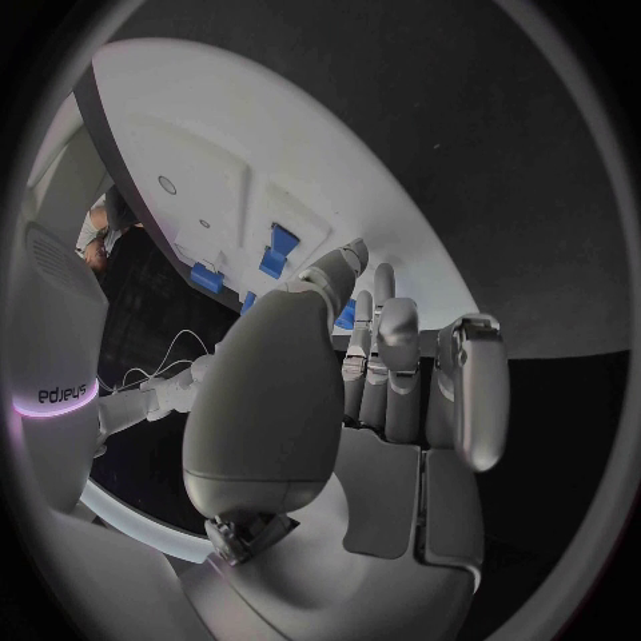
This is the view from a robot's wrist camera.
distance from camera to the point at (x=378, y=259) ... 0.131 m
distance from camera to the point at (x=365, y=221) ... 0.105 m
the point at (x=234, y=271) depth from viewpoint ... 0.267 m
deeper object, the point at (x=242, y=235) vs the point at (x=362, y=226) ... the point at (x=242, y=235)
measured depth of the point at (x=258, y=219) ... 0.124 m
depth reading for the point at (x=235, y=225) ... 0.140 m
